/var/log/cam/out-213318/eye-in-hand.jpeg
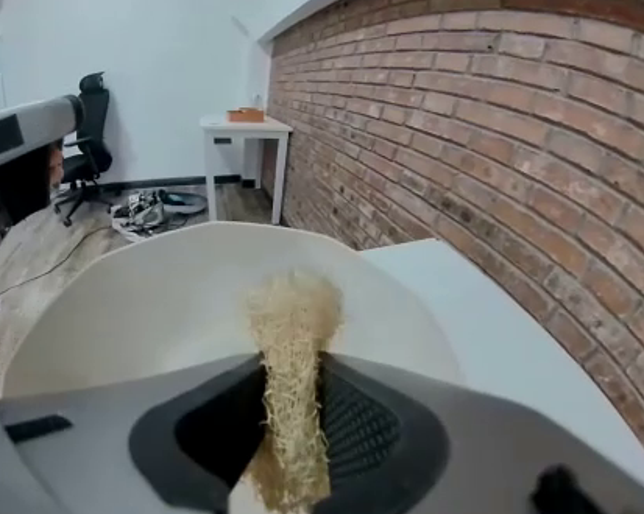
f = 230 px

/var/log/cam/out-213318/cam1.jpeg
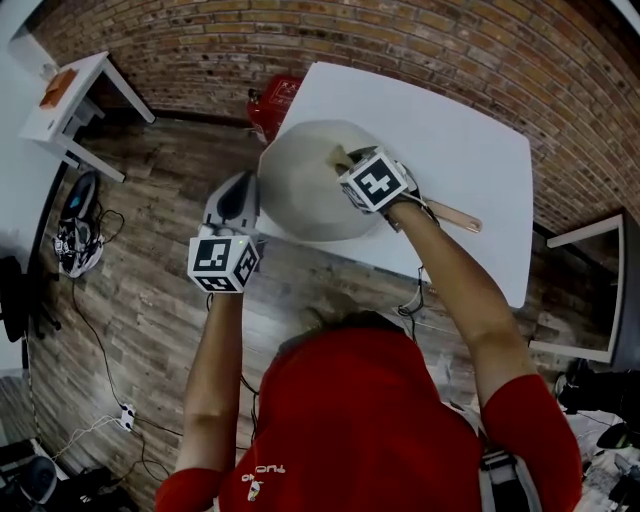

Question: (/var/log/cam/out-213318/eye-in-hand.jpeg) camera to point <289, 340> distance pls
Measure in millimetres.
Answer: about 98 millimetres

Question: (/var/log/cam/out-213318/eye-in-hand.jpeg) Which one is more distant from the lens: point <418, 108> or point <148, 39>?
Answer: point <148, 39>

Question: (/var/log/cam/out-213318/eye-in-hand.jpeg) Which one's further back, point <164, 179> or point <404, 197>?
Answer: point <164, 179>

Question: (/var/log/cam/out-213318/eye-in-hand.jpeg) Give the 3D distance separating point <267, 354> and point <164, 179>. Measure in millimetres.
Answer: about 2577 millimetres

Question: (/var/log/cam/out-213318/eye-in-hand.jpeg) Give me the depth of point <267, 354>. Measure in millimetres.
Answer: about 95 millimetres

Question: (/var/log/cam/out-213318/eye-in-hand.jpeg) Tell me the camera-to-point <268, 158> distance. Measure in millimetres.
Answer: about 2077 millimetres

